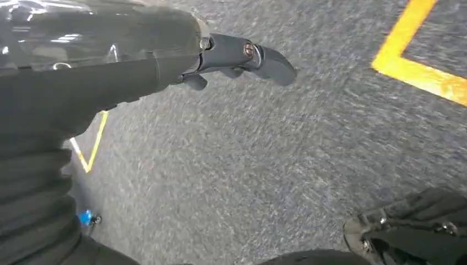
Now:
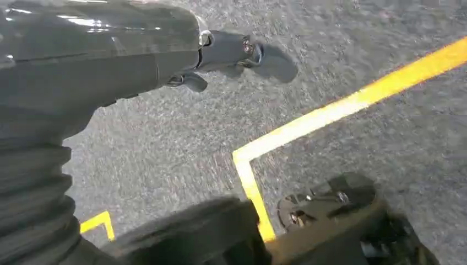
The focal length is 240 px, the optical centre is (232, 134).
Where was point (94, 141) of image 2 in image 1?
[116, 175]
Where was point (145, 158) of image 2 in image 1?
[167, 191]
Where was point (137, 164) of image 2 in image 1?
[160, 197]
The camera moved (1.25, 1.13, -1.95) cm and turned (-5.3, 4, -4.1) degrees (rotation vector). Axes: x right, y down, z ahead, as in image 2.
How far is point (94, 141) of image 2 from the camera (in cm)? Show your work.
Match in image 1: (116, 175)
Lens distortion: small
Corrected for the turn = (116, 175) rotated by (5.3, -4, 4.1) degrees = (94, 144)
Parallax in y = 144 - 141 = 3 px, too small to triangulate
Estimated depth ≈ 68.1 cm
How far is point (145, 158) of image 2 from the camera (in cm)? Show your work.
Match in image 1: (167, 191)
Lens distortion: small
Corrected for the turn = (167, 191) rotated by (5.3, -4, 4.1) degrees = (147, 164)
Parallax in y = 164 - 158 = 6 px, too small to triangulate
Estimated depth ≈ 55.8 cm
